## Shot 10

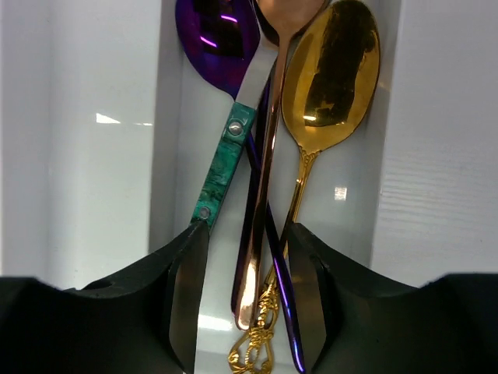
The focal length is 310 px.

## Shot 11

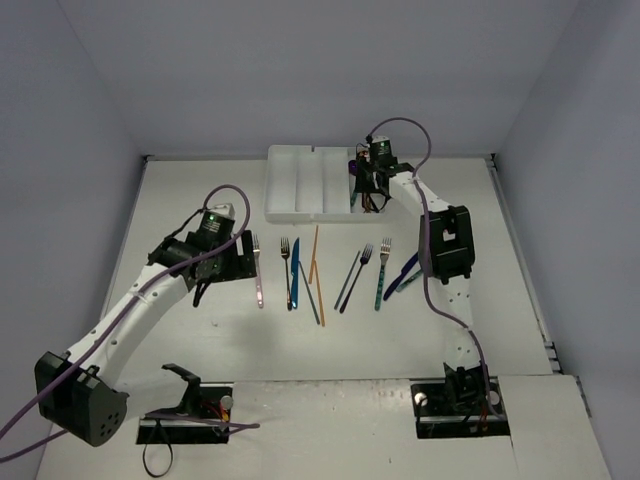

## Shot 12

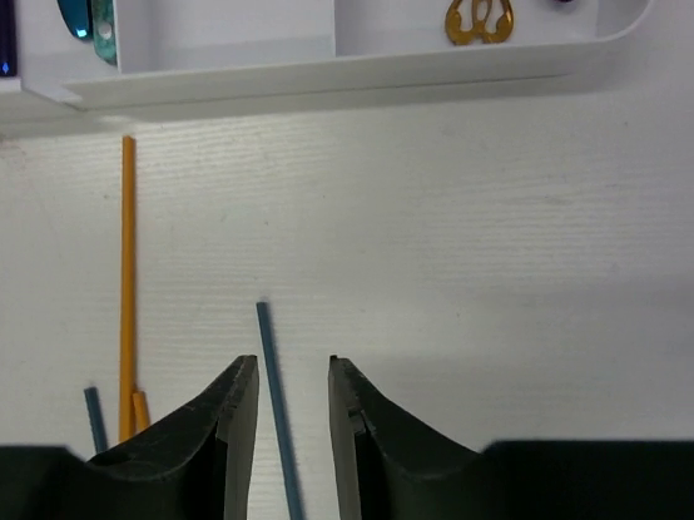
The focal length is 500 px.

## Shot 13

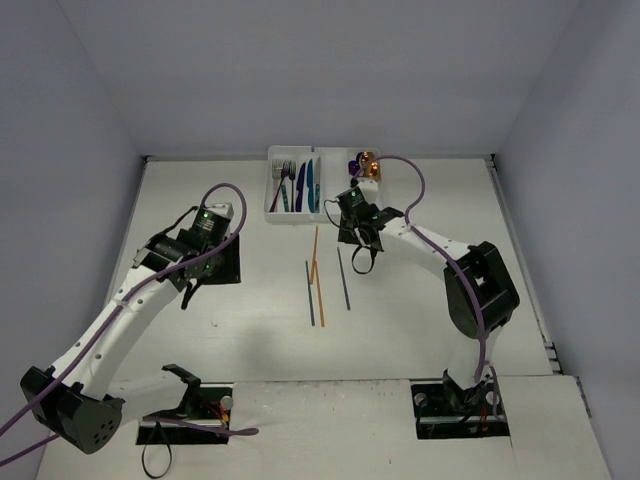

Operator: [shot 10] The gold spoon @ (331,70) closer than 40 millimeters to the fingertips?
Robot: no
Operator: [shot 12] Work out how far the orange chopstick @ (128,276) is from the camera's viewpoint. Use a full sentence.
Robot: Along the camera's viewing axis, the orange chopstick @ (128,276) is 228 millimeters out.
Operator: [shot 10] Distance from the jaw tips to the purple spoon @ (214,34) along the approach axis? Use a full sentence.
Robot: Depth-wise, along the approach, the purple spoon @ (214,34) lies in front of the fingers by 64 millimeters.
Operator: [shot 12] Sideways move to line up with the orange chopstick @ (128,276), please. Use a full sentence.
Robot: The left/right gap between the gripper fingers and the orange chopstick @ (128,276) measures 76 millimeters to the left.
